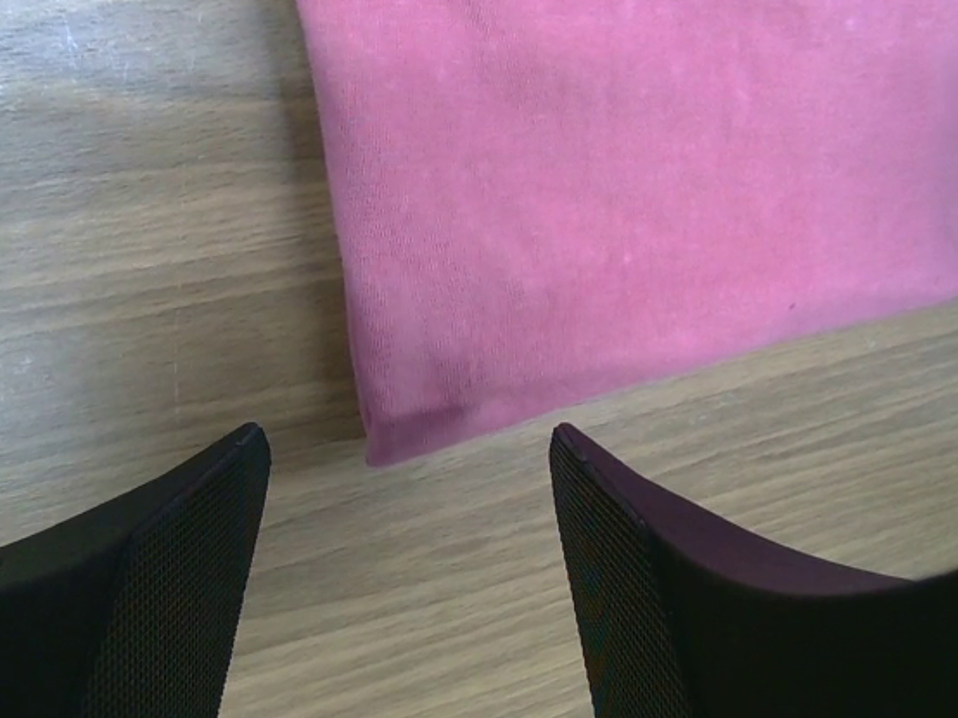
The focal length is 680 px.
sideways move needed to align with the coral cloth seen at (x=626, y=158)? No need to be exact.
6 centimetres right

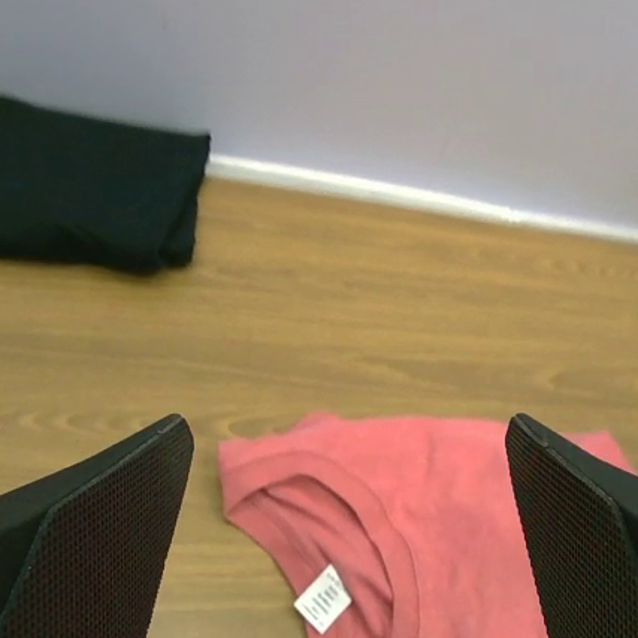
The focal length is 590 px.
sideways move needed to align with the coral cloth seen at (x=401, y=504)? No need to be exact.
3 centimetres right

